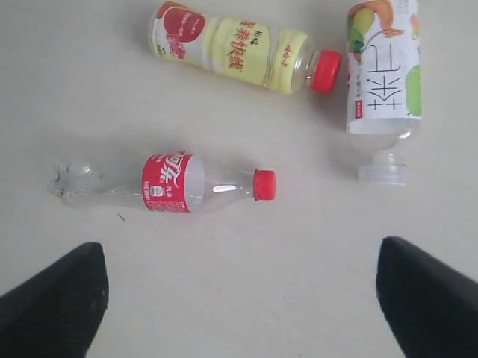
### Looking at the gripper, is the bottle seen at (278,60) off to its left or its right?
My answer: right.

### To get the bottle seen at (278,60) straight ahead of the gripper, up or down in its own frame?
The gripper should go up.

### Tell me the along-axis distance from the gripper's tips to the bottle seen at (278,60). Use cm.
The bottle seen at (278,60): 26 cm.

